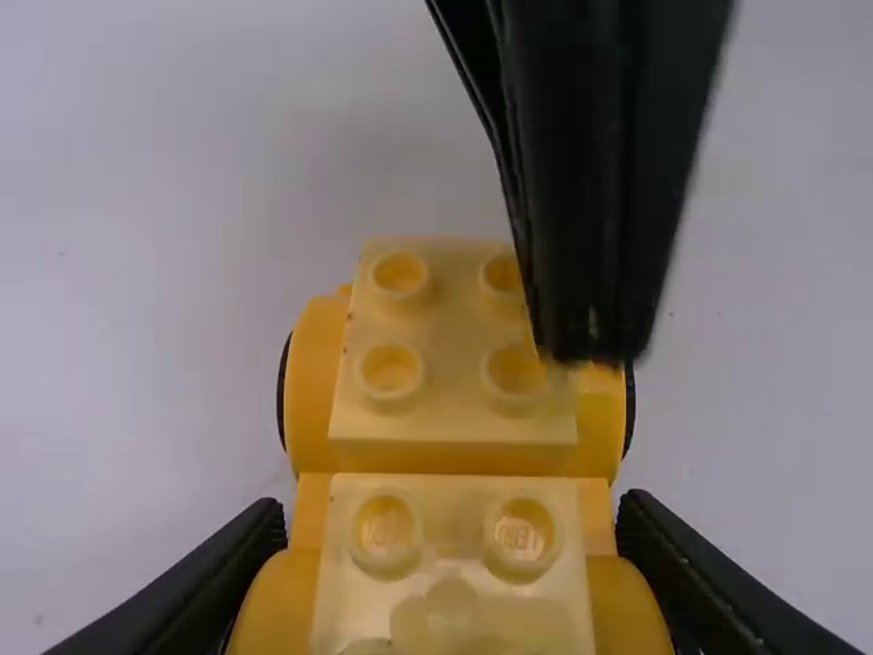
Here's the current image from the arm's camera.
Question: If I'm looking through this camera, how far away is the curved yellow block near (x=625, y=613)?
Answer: 6.6 centimetres

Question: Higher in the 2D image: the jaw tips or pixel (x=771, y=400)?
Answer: Pixel (x=771, y=400)

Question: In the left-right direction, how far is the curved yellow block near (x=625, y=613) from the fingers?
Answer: Right: 2.2 centimetres

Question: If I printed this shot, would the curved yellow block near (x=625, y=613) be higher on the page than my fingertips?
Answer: No

